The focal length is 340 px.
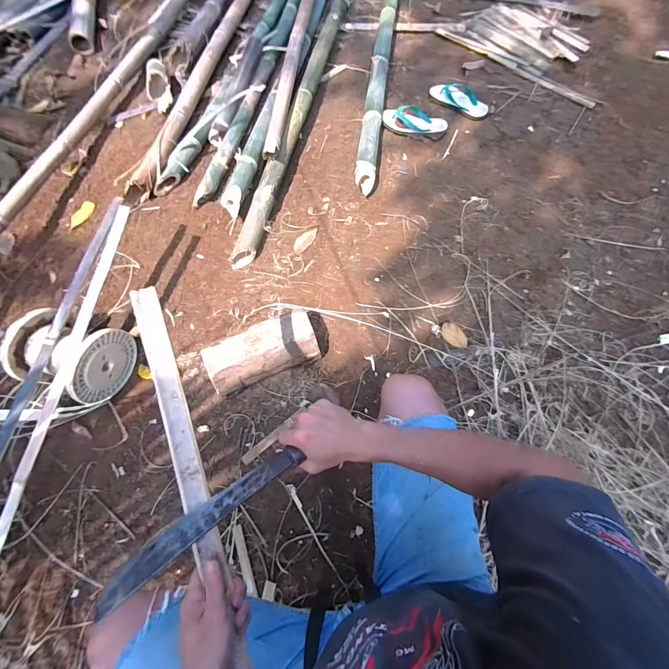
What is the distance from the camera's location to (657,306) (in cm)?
101.9

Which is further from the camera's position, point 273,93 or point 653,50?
point 653,50

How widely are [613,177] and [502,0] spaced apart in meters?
1.115

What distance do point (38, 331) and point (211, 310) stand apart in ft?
1.338

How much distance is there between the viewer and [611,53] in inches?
57.51

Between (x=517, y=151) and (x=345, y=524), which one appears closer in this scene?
(x=345, y=524)

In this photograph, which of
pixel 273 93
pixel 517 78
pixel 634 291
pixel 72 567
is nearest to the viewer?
pixel 72 567

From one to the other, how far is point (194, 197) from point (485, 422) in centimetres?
114.0

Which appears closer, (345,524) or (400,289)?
(345,524)

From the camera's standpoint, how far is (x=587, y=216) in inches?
45.54

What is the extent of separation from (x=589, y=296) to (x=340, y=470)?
2.925 ft

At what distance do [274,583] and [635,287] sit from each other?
4.242 ft

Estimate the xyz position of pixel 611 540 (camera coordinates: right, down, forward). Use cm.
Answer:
(21.2, 15.7, 26.1)

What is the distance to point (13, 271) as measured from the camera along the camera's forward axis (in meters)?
1.099

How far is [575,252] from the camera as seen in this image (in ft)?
3.549

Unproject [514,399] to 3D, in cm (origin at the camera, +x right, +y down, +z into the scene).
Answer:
(47.2, 17.0, 89.8)

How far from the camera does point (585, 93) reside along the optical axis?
137.7 cm

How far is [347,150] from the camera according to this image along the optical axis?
4.138 ft

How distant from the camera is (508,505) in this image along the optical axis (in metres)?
0.333

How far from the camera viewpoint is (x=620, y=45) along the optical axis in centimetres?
147.3

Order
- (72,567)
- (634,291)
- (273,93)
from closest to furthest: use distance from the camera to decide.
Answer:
(72,567) < (634,291) < (273,93)

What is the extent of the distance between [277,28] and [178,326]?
1429 mm

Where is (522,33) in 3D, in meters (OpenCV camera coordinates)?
(0.812, -1.297, 1.476)
